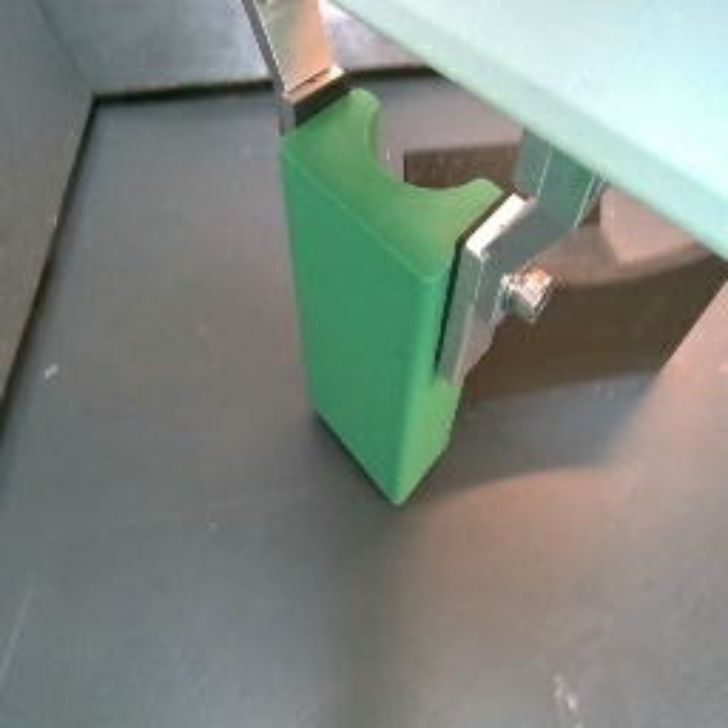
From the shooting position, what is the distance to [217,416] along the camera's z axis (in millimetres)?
214

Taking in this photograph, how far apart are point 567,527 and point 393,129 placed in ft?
0.762

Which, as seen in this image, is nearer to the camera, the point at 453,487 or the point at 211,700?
the point at 211,700

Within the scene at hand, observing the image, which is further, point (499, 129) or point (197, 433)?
point (499, 129)

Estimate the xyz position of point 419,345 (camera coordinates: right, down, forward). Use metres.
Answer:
(0.019, -0.005, 0.132)

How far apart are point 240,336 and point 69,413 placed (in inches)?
3.35

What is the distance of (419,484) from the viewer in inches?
7.86

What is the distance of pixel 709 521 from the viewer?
0.635 feet

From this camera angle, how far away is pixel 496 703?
0.161m

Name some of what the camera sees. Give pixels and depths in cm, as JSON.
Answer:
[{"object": "block", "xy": [371, 331], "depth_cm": 14.7}]

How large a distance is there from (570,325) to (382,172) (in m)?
0.108

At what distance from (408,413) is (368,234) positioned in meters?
0.053

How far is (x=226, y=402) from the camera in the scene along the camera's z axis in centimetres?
21.7

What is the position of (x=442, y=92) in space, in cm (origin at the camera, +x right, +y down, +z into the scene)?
(6.8, -16.1, 34.5)

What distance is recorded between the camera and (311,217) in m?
0.144

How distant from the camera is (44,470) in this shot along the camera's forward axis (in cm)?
19.9

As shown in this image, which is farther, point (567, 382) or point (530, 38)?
point (567, 382)

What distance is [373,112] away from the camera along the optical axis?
0.151 meters
